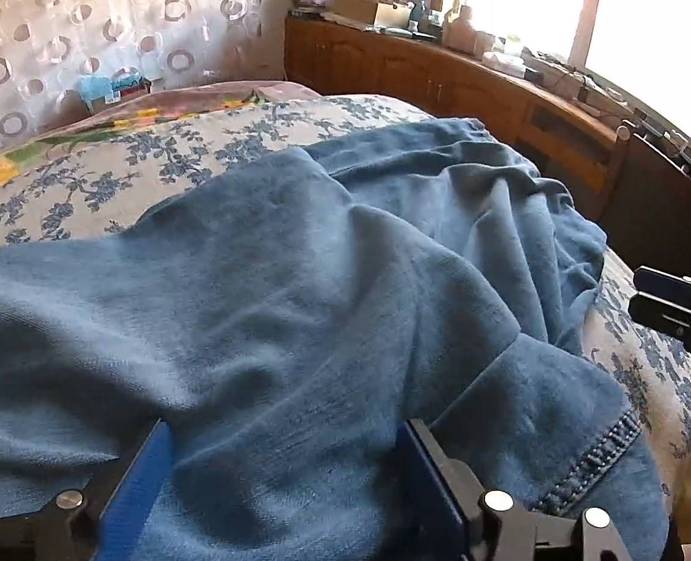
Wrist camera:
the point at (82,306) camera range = 12.5 cm
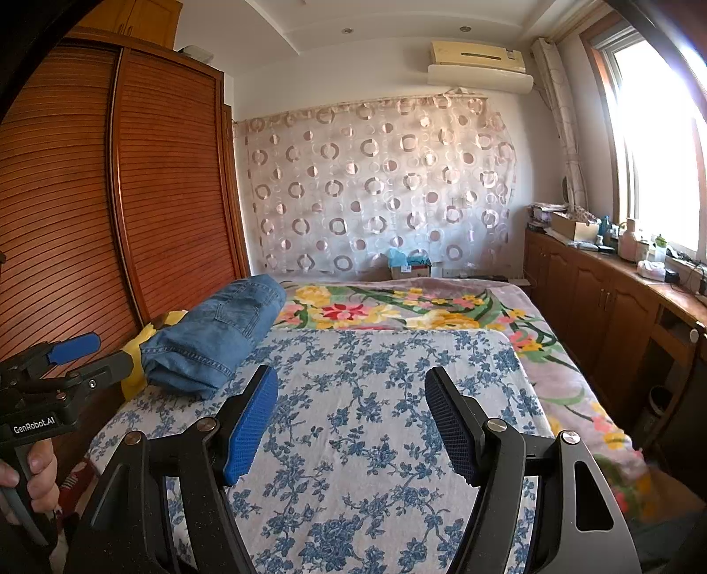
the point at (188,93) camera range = 89.7 cm
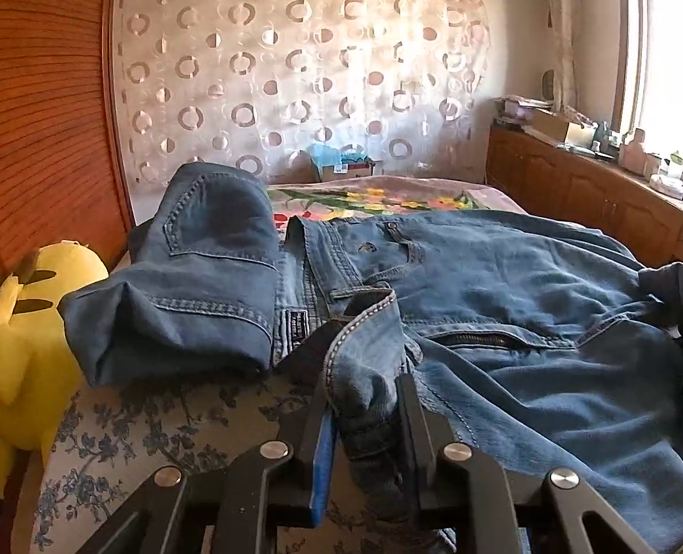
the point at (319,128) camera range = 205.1 cm
